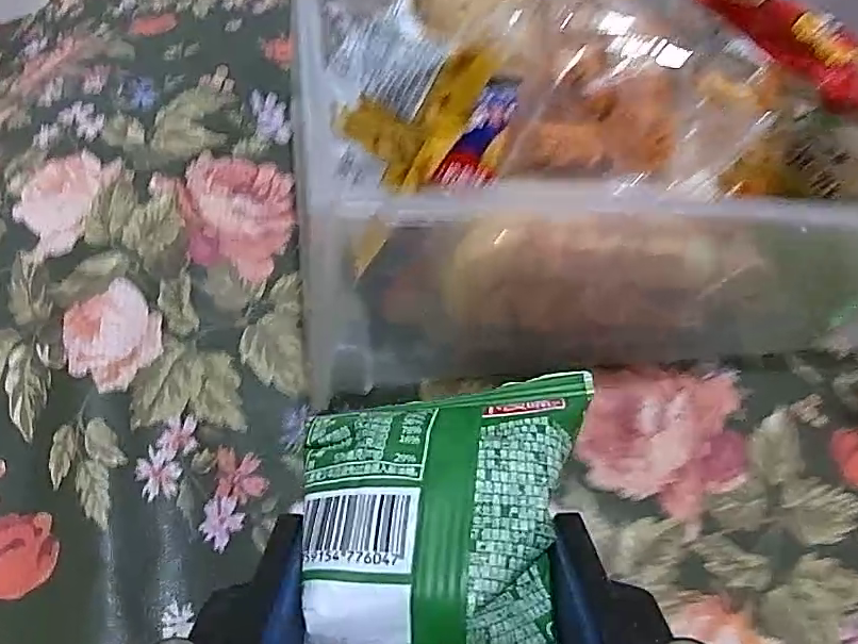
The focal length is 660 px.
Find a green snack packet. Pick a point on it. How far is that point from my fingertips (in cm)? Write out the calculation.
Where the fingertips would meet: pixel (431, 536), depth ≈ 13.1 cm
Green snack packet: pixel (449, 530), depth ≈ 10.6 cm
Ahead = object depth - fingertip depth = 10.6 - 13.1 = -2.5 cm
Right of the fingertips ≈ 0.3 cm
Down from the fingertips ≈ -0.8 cm
Straight-line distance = sqrt(ahead^2 + right^2 + down^2) = sqrt((-2.5)^2 + 0.3^2 + (-0.8)^2) = 2.6 cm
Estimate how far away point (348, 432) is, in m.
0.124
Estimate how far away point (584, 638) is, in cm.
8.5
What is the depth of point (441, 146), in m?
0.150
